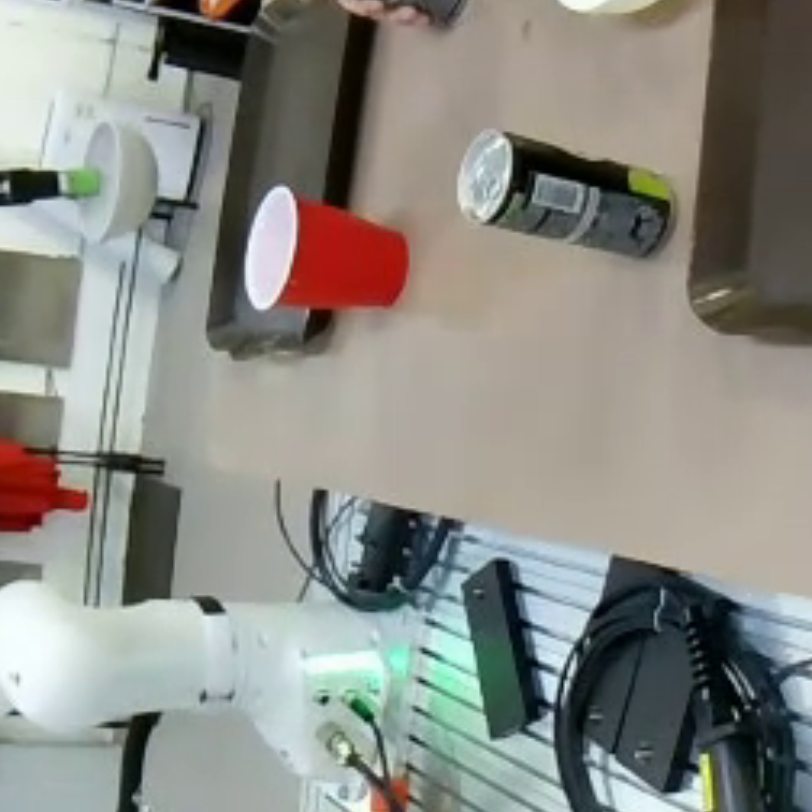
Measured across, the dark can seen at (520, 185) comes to 1.9 inches.
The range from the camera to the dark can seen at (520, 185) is 23.1 inches.
